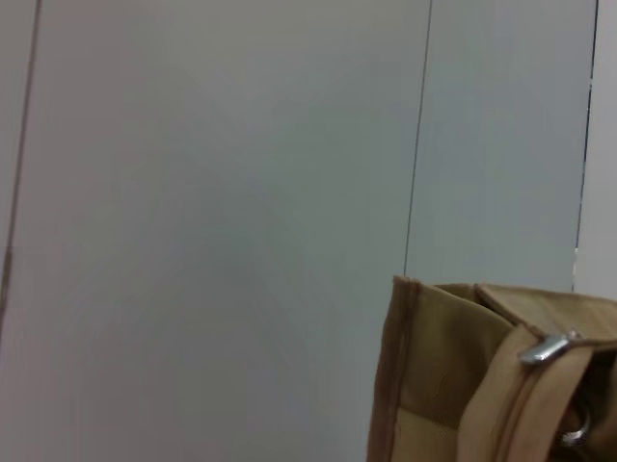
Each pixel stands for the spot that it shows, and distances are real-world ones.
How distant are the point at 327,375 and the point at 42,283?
293mm

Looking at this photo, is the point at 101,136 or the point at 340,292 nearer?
the point at 101,136

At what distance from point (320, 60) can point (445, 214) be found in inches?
9.81

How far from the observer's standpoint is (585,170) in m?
0.90

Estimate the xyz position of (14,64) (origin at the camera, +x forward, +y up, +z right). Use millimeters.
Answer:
(405, 116, -196)

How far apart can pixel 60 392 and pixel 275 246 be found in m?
0.21

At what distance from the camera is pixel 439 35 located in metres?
0.67

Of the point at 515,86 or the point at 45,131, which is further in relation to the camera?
the point at 515,86

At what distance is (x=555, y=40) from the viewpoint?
83.0 cm

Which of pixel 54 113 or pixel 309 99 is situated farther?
pixel 309 99

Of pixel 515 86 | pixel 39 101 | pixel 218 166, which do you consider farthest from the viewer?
pixel 515 86

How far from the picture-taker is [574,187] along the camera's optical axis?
0.89m

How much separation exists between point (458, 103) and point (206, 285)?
0.39 meters

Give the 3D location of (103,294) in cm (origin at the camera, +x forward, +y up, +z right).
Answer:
(44.9, -4.6, -15.1)

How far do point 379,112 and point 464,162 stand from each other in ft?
0.51

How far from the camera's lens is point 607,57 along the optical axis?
88.4 centimetres

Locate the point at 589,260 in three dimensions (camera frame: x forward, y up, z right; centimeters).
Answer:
(89.3, -4.0, 43.3)

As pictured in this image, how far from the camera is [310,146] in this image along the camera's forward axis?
22.22 inches

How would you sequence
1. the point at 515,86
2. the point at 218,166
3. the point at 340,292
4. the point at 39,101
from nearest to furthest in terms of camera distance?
the point at 39,101 < the point at 218,166 < the point at 340,292 < the point at 515,86

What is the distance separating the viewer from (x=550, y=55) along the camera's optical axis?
2.704 feet

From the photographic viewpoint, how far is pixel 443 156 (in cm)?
69.2

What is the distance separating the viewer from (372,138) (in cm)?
61.6

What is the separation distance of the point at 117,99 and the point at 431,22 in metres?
0.38
